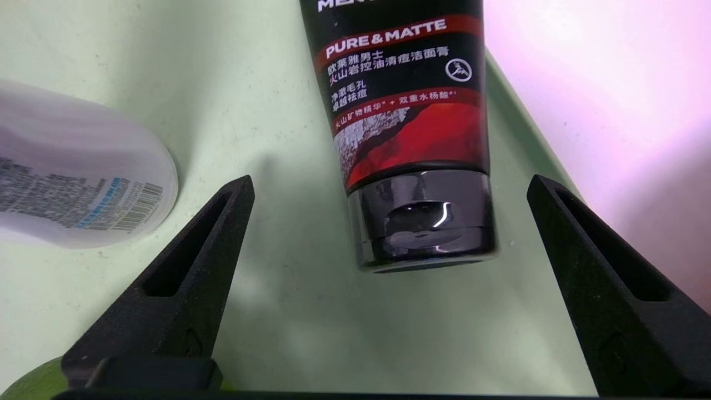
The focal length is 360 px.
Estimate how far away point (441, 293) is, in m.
0.15
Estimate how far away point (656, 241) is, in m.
0.16
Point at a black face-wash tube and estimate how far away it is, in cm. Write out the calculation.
Pixel: (398, 48)
Endpoints: (334, 136), (486, 127)
Span in pixels = √((486 - 334)² + (136 - 127)²) = 152 px
Physical span ≈ 5.0 cm
Distance = focal length × physical span / span in pixels = 360 × 5.0 / 152 = 11.8 cm
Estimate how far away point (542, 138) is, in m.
0.15
